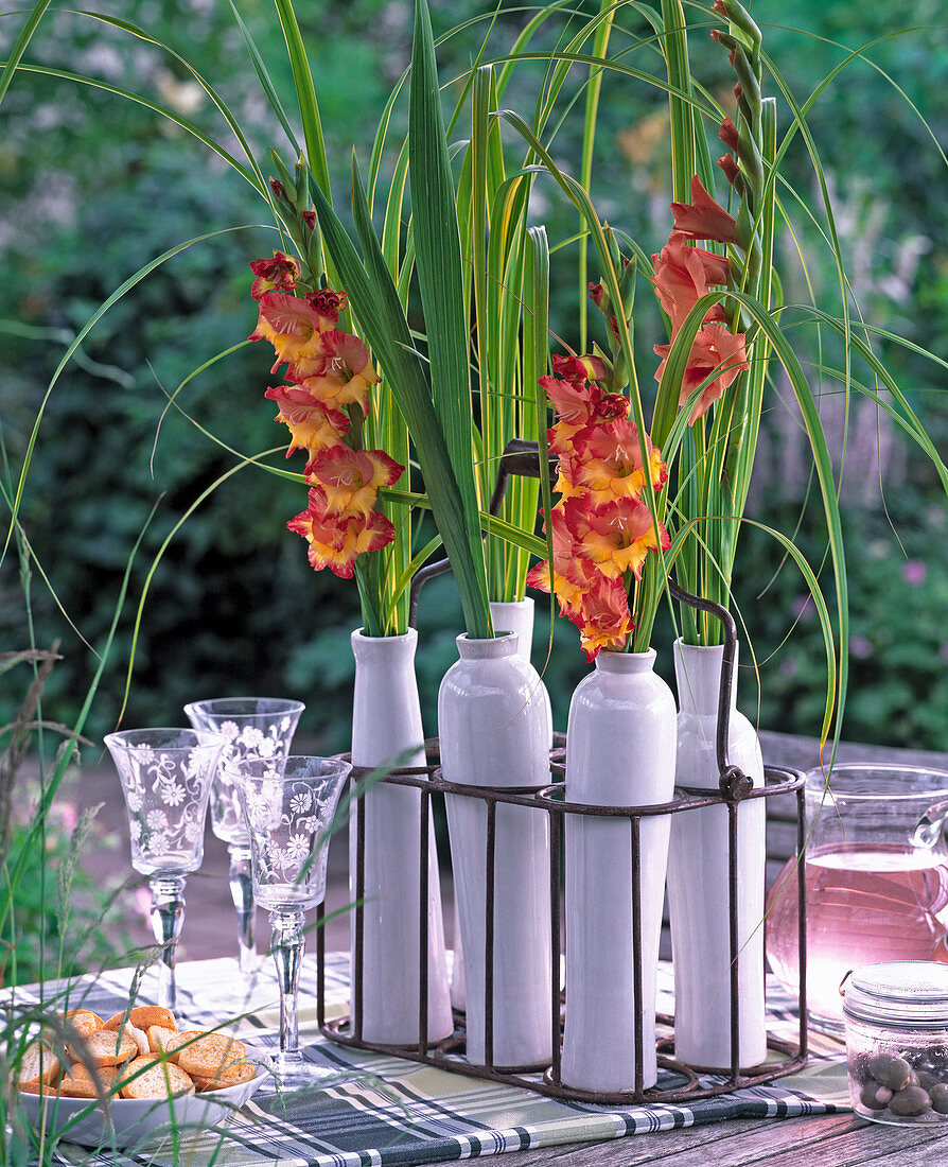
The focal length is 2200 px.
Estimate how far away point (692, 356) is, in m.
1.21
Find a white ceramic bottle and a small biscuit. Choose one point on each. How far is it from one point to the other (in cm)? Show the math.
White ceramic bottle: at (603, 870), depth ≈ 120.4 cm
Small biscuit: at (210, 1055), depth ≈ 120.9 cm
Gap across the image ≈ 23.9 cm
Depth gap = 120.9 - 120.4 = 0.5 cm
Distance = sqrt(gap across the image^2 + depth gap^2) = sqrt(23.9^2 + 0.5^2) = 23.9 cm
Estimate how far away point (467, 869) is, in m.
1.27
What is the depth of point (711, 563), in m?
1.27
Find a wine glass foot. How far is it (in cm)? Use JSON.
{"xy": [302, 1073], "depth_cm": 126.0}
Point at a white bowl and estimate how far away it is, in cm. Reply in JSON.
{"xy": [135, 1115], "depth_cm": 116.0}
